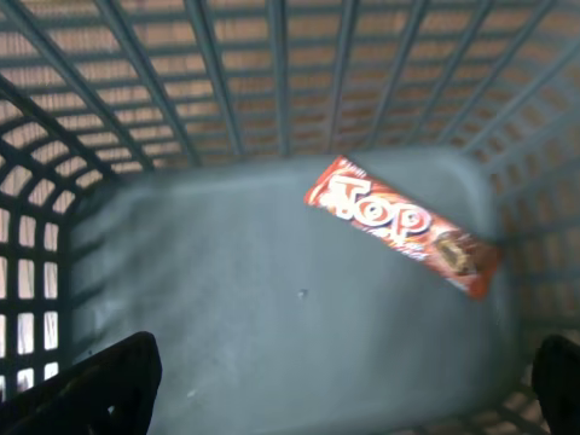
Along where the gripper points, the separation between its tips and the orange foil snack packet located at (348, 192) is 23.4 cm.
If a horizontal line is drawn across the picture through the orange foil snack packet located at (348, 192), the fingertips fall below it.
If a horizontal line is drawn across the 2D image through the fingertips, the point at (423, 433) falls below it.
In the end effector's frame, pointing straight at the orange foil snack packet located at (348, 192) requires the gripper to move down.
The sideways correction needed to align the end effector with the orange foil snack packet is 0.3 cm to the right.
